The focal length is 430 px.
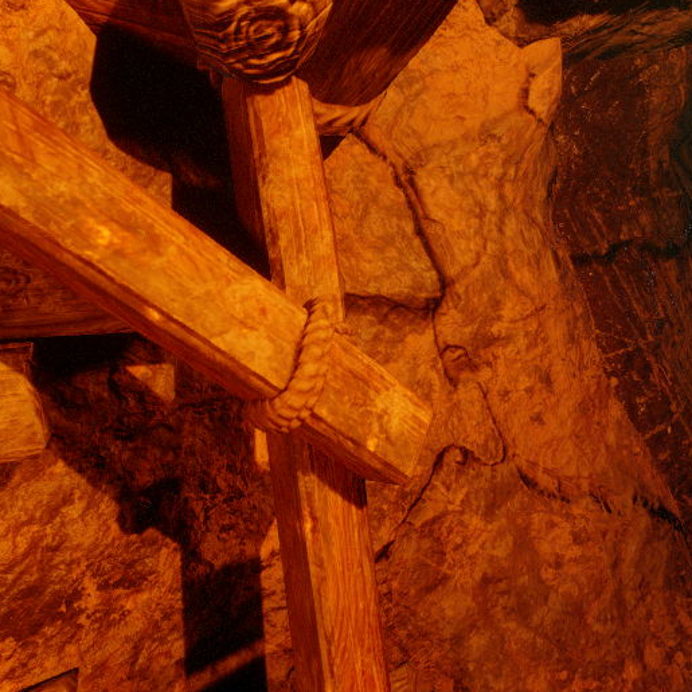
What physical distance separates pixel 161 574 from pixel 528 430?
69.0 inches

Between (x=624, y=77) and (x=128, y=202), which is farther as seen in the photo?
(x=624, y=77)

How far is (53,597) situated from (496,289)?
2039 mm

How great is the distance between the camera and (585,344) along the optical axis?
2.48m

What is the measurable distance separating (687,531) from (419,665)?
1761 mm

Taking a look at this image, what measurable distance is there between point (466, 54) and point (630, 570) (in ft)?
8.56

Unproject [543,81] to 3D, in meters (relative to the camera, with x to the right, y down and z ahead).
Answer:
(0.88, -1.20, 1.93)

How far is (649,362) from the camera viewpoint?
2.61 metres

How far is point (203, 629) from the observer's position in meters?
1.49

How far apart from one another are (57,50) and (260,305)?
838mm

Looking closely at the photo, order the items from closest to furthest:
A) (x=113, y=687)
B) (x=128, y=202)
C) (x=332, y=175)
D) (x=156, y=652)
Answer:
(x=128, y=202)
(x=113, y=687)
(x=156, y=652)
(x=332, y=175)

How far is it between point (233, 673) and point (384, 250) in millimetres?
1709

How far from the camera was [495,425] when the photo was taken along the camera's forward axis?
2133 millimetres

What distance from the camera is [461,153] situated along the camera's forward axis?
6.59ft

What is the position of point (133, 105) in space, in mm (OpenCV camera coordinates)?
(-643, -728, 1231)

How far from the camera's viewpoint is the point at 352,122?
4.10ft

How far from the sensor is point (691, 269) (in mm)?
3004

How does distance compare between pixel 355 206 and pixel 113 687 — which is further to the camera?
pixel 355 206

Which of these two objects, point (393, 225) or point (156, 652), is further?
point (393, 225)

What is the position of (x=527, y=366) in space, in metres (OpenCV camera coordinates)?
(0.90, 0.09, 2.22)

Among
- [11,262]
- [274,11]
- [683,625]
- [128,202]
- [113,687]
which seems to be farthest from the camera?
[683,625]

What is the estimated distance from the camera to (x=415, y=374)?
1.93m

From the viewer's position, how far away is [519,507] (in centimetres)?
214
